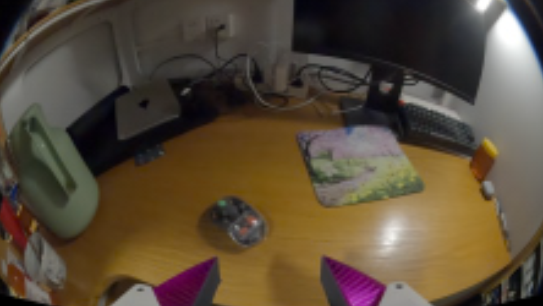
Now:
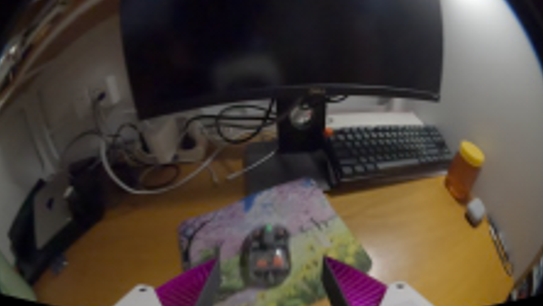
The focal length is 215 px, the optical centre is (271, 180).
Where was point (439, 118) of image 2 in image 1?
[471, 119]
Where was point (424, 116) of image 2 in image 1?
[462, 114]
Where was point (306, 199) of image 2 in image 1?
[386, 139]
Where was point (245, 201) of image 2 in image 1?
[346, 129]
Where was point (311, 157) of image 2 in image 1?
[387, 116]
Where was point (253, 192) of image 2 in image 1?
[351, 125]
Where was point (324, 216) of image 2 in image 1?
[396, 151]
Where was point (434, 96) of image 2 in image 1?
[470, 100]
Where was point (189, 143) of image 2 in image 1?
[299, 83]
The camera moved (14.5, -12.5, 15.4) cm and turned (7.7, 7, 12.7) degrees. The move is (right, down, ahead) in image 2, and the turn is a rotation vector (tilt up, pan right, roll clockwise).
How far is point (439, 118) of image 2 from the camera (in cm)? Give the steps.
In image 1: (471, 119)
Lens distortion: too large to triangulate
Estimated depth ≈ 43.0 cm
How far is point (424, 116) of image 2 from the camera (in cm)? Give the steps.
In image 1: (462, 114)
Lens distortion: too large to triangulate
Estimated depth ≈ 49.1 cm
